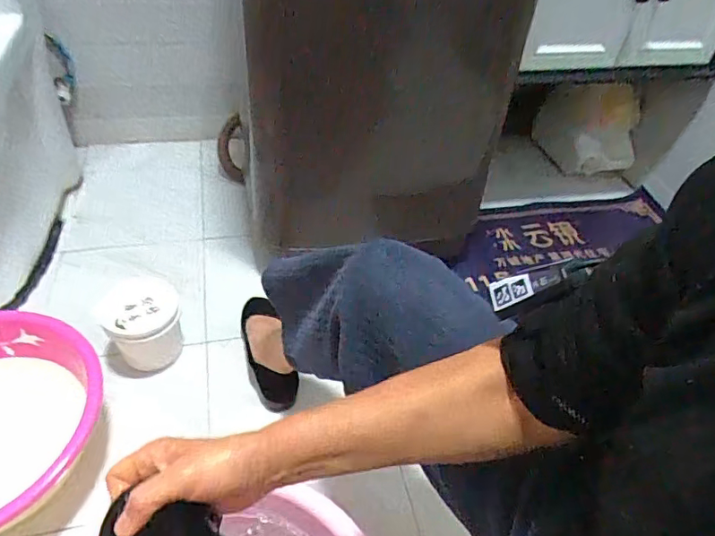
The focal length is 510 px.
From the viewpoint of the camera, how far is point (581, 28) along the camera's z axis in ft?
3.319

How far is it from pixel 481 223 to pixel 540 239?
0.157 meters

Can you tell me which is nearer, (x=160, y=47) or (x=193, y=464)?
(x=193, y=464)

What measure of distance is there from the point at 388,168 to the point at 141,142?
752mm

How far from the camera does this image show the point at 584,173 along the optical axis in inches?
55.57

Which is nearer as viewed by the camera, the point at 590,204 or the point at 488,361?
the point at 488,361

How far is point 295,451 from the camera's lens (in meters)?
0.393

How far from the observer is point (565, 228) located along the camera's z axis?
1.309 meters

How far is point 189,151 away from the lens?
1.408 meters

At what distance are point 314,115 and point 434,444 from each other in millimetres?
775

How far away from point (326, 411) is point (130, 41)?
3.882 feet

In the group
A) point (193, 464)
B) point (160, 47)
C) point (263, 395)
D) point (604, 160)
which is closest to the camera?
point (193, 464)

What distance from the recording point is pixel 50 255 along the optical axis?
108.8cm

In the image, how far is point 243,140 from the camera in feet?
4.350

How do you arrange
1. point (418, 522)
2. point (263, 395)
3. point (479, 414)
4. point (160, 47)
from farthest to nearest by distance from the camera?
point (160, 47) > point (263, 395) > point (418, 522) > point (479, 414)

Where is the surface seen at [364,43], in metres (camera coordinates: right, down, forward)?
(0.010, -0.336, 0.765)

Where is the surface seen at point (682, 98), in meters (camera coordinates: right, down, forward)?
(0.848, -0.443, 1.334)

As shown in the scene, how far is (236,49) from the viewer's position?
4.260ft

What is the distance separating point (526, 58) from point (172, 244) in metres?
0.849

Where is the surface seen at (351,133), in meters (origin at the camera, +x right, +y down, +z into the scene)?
(-0.012, -0.287, 1.088)

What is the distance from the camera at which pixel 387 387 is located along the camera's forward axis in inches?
16.51

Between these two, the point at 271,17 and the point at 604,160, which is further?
the point at 604,160

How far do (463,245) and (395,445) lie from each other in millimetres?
846
